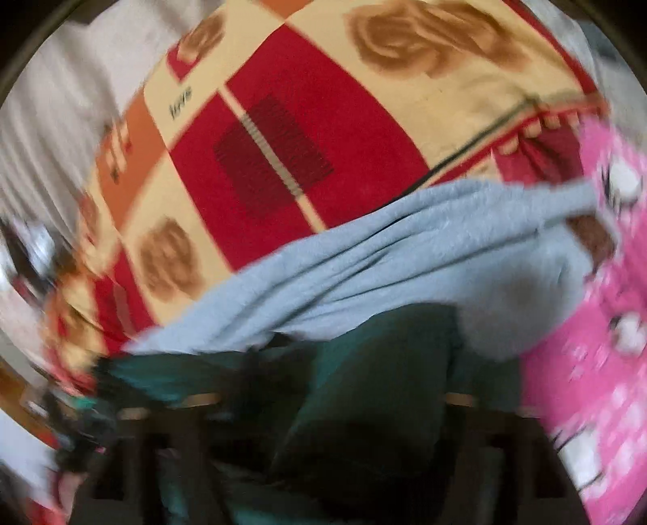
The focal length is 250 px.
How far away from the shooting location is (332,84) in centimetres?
20.2

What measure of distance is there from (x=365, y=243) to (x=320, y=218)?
64 mm

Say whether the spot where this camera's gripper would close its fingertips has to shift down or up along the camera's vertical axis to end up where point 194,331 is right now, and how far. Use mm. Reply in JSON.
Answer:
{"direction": "down", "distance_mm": 32}

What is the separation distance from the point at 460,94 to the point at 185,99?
0.370 meters

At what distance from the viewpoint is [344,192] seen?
0.808 ft

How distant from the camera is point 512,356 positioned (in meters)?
0.126

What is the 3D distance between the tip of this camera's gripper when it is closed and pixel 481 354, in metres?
0.105

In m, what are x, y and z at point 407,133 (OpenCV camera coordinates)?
(0.080, -0.149, 0.201)

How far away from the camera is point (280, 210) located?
275 mm

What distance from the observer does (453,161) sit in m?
0.197

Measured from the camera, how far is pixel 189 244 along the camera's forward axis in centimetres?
33.5

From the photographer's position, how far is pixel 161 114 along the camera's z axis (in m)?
0.273

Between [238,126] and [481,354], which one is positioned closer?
[481,354]

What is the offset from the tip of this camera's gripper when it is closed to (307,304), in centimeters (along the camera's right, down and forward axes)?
(-2.1, -1.7, 13.2)

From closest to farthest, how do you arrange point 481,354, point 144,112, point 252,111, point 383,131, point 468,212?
point 481,354 < point 468,212 < point 383,131 < point 252,111 < point 144,112

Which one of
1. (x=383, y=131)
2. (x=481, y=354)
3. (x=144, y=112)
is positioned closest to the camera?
(x=481, y=354)

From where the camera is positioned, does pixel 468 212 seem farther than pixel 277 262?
No

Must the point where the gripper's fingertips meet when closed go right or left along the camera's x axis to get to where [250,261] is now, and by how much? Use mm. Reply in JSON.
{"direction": "left", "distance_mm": 96}

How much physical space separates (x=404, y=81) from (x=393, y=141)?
2.79 inches

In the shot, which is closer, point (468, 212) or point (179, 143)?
point (468, 212)

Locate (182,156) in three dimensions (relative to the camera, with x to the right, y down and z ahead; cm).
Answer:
(-21.5, -19.4, 29.2)

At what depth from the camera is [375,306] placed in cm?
23.0

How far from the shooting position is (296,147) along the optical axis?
9.62 inches

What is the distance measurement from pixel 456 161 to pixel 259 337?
29.2 centimetres

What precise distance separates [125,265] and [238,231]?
0.369 m

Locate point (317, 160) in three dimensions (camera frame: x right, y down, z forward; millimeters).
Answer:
(-9, -134, 243)

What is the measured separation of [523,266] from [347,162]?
0.626 ft
